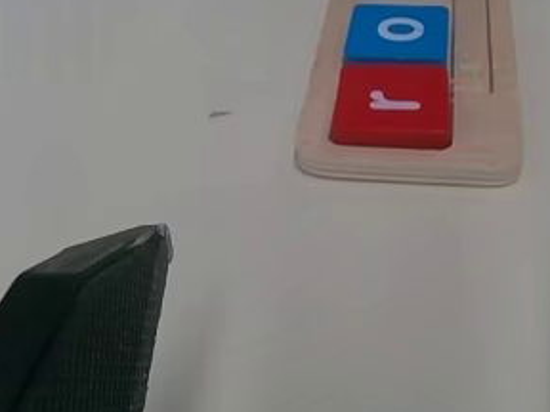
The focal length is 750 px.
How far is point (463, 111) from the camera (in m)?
0.201
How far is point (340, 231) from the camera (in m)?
0.177
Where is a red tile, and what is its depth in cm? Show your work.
Location: (390, 103)
Edges: (337, 105), (451, 105)
Size in the image = 451 - 337 = 114 px
Real size ≈ 3.0 cm
Distance from the camera = focal length · real size / size in the image = 750 · 3.0 / 114 = 19.7 cm
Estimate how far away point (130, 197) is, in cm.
18.5
